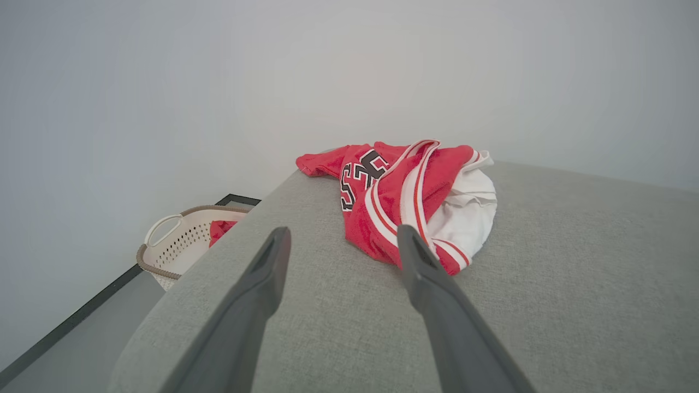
depth diff the spot at x=291, y=137 - the spot at x=331, y=350 ... 0.567 m
nearest to cam (the spot at x=544, y=123|the spot at x=285, y=138) ... The spot at x=544, y=123
camera proximity the spot at x=510, y=268 vs the spot at x=375, y=50 ... The spot at x=510, y=268
sensor-to-spot at x=590, y=167 distance ... 0.576 m
spatial distance the spot at x=291, y=137 to the spot at x=285, y=138 ... 0.019 m
Euclidean the spot at x=544, y=123–the spot at x=590, y=167 ... 0.149 m
